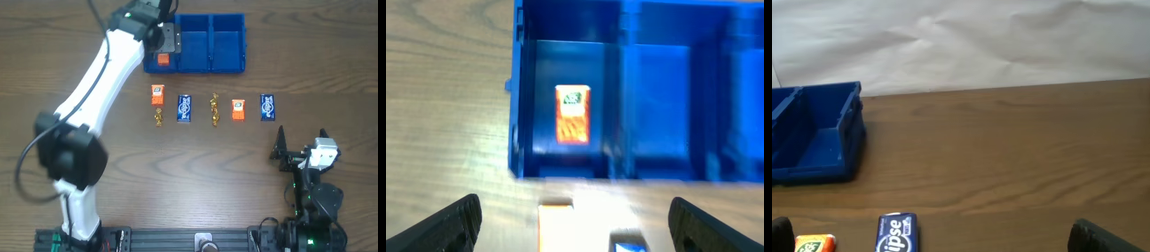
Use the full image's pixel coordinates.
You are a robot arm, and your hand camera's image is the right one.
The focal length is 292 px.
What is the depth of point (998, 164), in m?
0.400
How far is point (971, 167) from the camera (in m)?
0.399
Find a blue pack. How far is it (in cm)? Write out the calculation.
Pixel: (894, 250)
Opposite edges: (875, 249), (918, 249)
Span in the image = 918 − 875 = 43 px
True span ≈ 3.9 cm
Distance = focal length × true span ÷ span in the image = 292 × 3.9 ÷ 43 = 26.5 cm
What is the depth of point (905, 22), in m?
0.544
